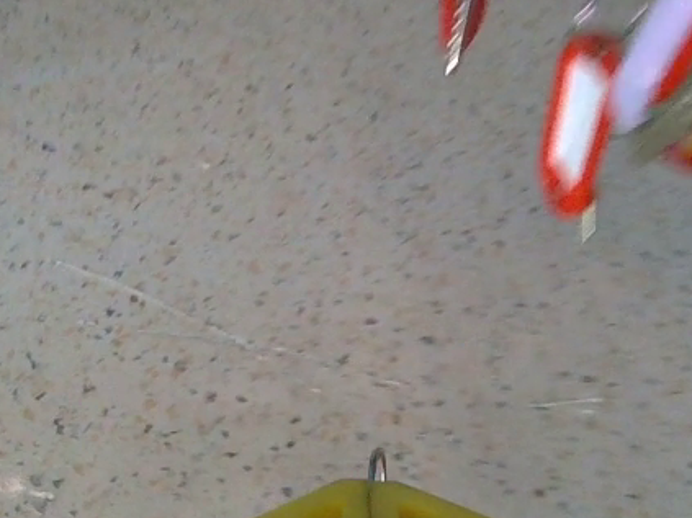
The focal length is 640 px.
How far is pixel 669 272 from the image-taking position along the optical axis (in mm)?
210

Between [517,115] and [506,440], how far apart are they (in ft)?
0.421

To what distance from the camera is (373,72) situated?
0.261 m

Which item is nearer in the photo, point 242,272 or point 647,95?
point 647,95

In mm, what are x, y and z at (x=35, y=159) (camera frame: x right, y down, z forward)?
(-114, -37, 238)

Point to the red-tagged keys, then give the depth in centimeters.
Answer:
(655, 61), 11.3 centimeters

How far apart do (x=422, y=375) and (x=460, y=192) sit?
7.2cm

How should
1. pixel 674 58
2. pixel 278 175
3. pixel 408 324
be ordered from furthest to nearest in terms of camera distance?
1. pixel 278 175
2. pixel 408 324
3. pixel 674 58

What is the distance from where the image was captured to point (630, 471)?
0.176 metres

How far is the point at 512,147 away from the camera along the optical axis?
0.784 ft

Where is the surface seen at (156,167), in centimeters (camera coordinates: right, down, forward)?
(-6.9, -3.3, 23.5)

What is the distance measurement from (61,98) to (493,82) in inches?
6.73

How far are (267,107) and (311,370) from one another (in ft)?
0.365

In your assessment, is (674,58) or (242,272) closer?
(674,58)

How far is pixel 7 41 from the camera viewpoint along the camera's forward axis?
0.892 feet

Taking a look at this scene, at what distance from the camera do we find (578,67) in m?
0.142

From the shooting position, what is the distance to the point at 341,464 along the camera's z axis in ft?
0.584

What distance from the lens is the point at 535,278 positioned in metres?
0.209
